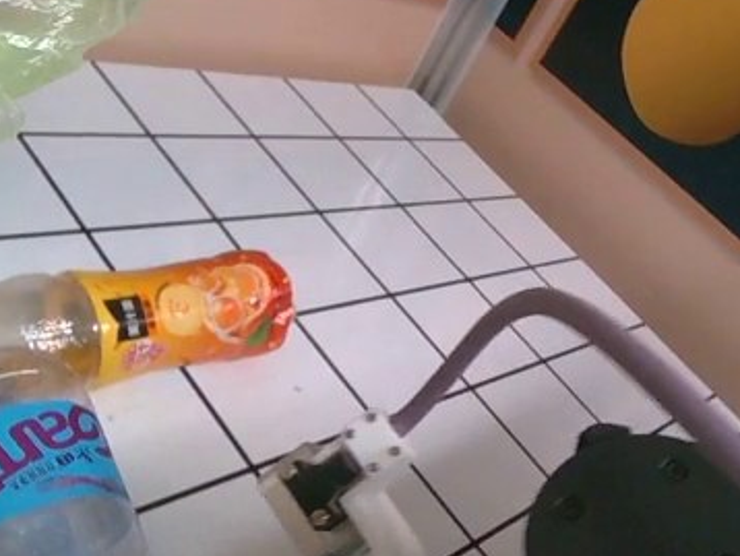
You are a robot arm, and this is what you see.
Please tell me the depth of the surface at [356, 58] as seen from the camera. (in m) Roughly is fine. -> 0.92 m or so.
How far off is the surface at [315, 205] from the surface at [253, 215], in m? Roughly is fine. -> Approximately 0.07 m.
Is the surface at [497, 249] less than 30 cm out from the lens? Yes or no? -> No
